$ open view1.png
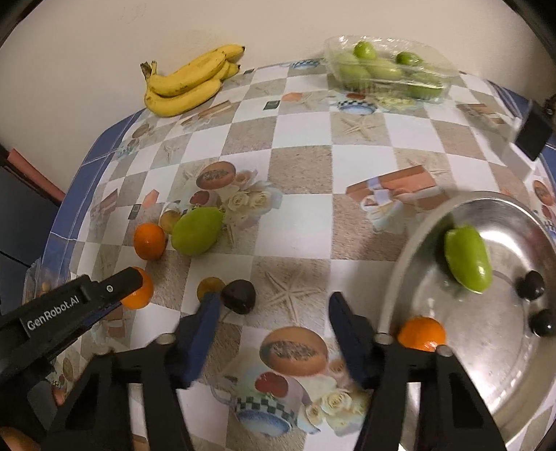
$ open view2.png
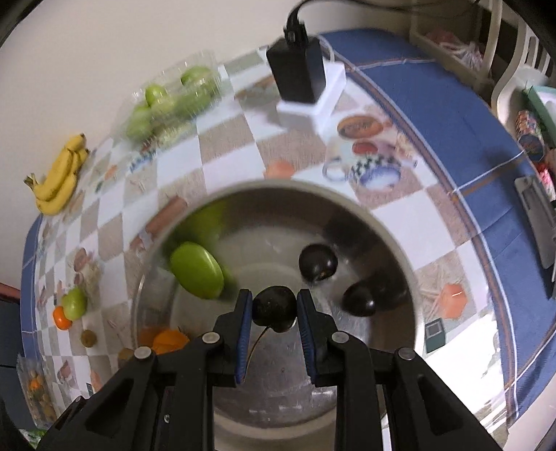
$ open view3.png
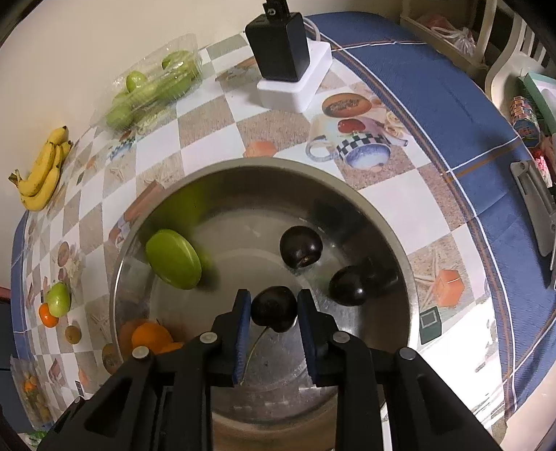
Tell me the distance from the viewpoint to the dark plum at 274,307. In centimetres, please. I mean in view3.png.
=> 12 cm
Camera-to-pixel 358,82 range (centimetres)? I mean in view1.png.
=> 24 cm
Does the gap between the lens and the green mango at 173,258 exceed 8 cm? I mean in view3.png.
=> yes
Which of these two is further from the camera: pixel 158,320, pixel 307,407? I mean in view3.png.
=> pixel 158,320
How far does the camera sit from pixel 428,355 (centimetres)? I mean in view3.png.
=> 12 cm
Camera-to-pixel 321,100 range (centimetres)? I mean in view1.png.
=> 26 cm
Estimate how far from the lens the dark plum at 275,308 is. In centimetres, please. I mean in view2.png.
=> 12 cm
